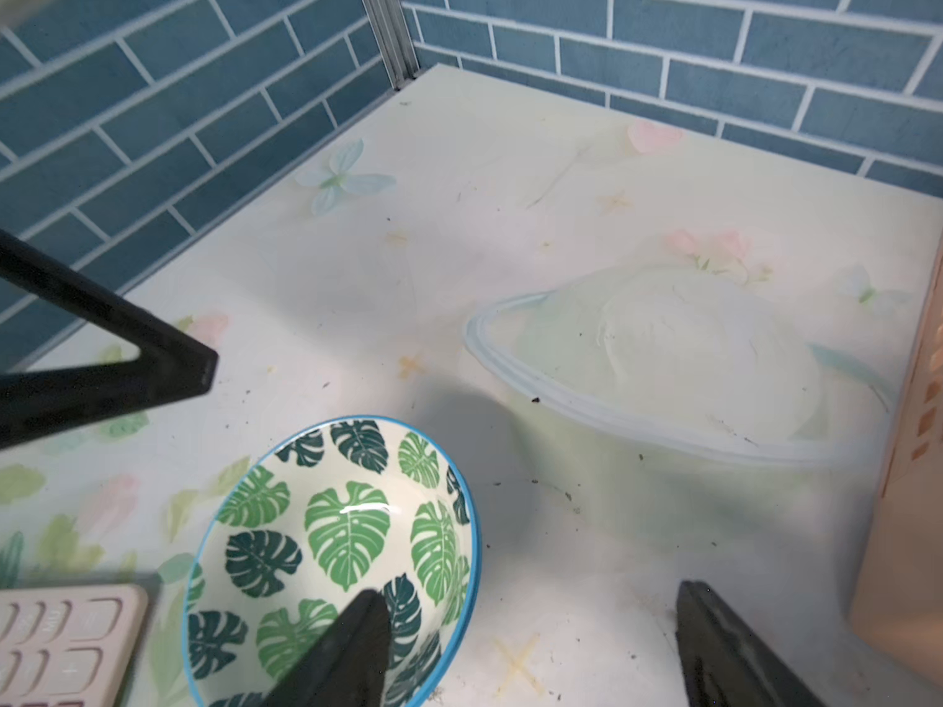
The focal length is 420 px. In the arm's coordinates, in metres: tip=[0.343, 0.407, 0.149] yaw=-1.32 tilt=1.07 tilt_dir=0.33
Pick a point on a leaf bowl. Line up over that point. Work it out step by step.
Leaf bowl: pixel (348, 513)
Where the gripper would land: (557, 639)
Gap right in the image ≈ -0.108 m
Gap up in the image ≈ 0.050 m
Image right, in the arm's axes = (cos(yaw), sin(yaw)) = (cos(-1.32), sin(-1.32)) = (0.248, -0.969)
Image up, in the arm's axes = (-sin(yaw), cos(yaw)) = (0.969, 0.248)
Move = gap right × image right + gap up × image up = -0.108 × (0.248, -0.969) + 0.050 × (0.969, 0.248) = (0.022, 0.117) m
Goal = tip + move = (0.343, 0.407) + (0.022, 0.117) = (0.365, 0.524) m
Distance to move = √(0.022² + 0.117²) = 0.119 m
Lined up to begin with (within 0.02 m)? 0.119 ≥ 0.02, so no
